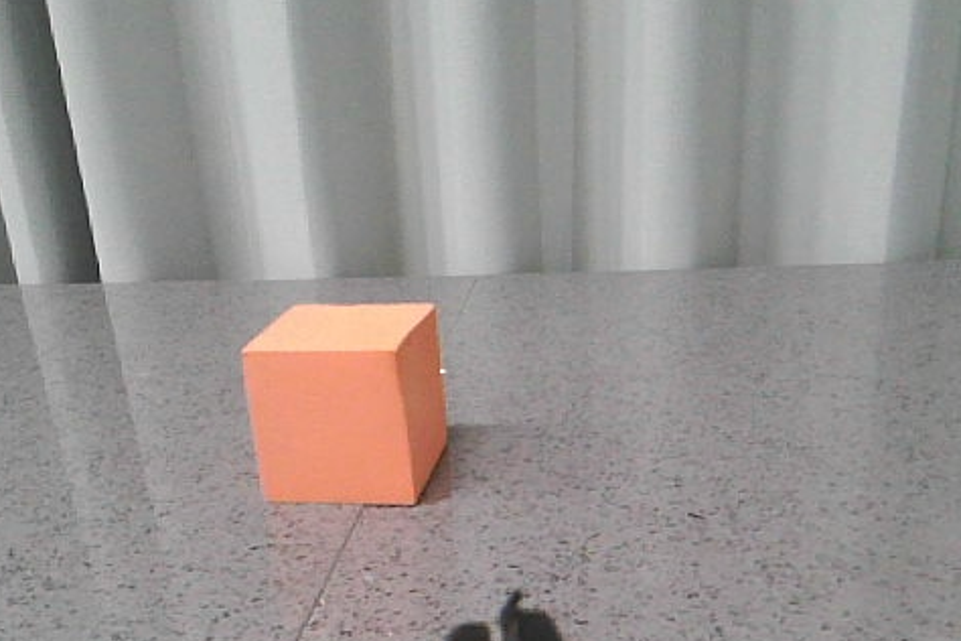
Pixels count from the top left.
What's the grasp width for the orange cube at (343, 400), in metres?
About 0.080 metres, judging by the image.
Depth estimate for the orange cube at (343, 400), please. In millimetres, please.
It's roughly 365 millimetres from the lens.
